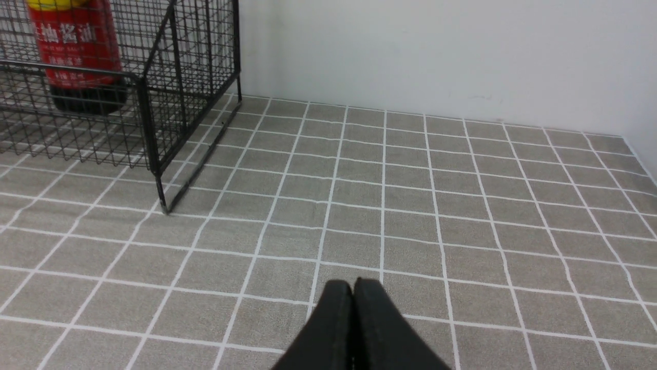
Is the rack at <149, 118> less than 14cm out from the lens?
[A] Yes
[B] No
[B]
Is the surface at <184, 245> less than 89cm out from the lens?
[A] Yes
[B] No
[A]
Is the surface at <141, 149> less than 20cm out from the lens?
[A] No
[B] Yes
[A]
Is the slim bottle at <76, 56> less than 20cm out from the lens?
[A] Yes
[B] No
[B]
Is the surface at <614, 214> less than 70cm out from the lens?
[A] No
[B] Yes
[B]
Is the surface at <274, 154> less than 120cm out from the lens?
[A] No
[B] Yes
[B]
